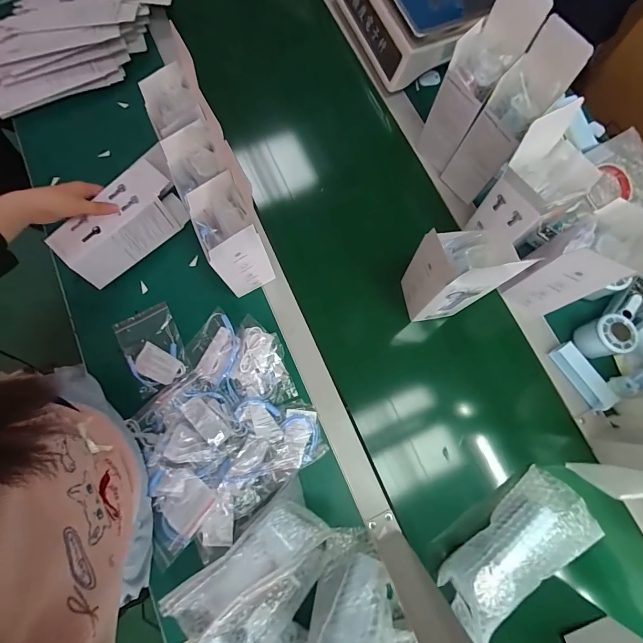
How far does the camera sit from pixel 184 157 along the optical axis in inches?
17.59

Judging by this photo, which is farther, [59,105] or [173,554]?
[59,105]

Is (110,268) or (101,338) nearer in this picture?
(110,268)

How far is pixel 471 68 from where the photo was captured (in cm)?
49.2

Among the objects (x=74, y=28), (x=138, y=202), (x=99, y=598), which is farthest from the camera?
(x=74, y=28)

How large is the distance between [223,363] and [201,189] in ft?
0.841

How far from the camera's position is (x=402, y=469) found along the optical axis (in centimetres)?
129.2

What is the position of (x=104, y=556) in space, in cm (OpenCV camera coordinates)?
(-14.4, 15.6, 24.6)

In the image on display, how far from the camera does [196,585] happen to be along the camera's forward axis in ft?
1.454

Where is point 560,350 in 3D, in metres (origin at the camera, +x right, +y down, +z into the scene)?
(0.357, 0.043, 0.549)

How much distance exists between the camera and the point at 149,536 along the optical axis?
0.474 m

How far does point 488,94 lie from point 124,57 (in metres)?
0.641

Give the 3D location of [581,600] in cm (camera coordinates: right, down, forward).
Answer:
(38.5, 41.3, 55.2)

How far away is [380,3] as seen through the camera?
23.54 inches

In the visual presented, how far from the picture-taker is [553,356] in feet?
1.832

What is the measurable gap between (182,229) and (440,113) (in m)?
0.451

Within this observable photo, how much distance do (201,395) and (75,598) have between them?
343 mm

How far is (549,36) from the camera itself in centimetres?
43.3

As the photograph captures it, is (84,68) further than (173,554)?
Yes

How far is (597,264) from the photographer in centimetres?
42.1

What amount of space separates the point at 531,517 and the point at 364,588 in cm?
22.9

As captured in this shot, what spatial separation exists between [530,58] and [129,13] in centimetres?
68.1

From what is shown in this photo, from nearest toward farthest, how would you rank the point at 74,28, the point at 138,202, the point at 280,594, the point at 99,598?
1. the point at 99,598
2. the point at 280,594
3. the point at 138,202
4. the point at 74,28
